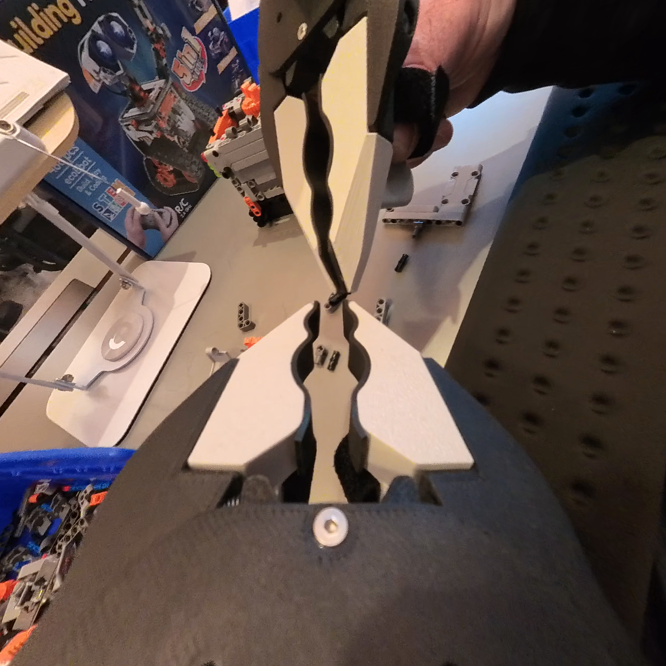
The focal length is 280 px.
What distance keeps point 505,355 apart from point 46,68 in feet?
1.36

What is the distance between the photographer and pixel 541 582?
0.04m

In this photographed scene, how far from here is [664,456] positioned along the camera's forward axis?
0.12 metres

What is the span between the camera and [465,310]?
200 millimetres

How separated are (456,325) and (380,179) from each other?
0.12m

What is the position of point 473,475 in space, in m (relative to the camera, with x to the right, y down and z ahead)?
(0.031, 0.031, 0.061)

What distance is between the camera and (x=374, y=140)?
0.11 meters

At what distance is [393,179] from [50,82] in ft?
1.00

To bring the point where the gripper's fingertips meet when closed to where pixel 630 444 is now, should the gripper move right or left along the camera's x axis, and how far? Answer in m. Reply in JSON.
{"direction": "right", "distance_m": 0.133}

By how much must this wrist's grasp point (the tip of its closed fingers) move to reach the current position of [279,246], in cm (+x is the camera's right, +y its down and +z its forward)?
(-6.0, -8.1, 16.0)

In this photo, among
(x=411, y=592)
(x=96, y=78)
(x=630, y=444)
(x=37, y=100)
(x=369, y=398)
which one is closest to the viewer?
(x=411, y=592)

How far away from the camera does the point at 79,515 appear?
24.0 centimetres

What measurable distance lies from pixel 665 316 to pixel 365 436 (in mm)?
177

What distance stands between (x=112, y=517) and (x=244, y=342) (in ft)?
0.65

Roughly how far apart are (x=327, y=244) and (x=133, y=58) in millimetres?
390

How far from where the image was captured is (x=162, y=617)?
0.130ft

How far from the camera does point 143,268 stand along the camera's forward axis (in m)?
0.40

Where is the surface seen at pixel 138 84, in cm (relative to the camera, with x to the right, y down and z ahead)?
(-22.8, -29.1, 32.7)

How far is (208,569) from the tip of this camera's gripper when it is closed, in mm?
121

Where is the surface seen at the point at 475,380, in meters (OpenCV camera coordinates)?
(0.082, 0.027, 0.160)

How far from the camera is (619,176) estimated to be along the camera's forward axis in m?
0.18

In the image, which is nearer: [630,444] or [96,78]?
[630,444]

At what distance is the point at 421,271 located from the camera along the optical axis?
0.23 m

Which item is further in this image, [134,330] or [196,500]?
[134,330]

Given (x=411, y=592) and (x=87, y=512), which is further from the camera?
(x=87, y=512)

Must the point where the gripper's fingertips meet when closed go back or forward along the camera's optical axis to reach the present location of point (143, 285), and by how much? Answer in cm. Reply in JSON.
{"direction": "forward", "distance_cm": 22.4}

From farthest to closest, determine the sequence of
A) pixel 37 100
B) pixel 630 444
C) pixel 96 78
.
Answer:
pixel 96 78, pixel 37 100, pixel 630 444
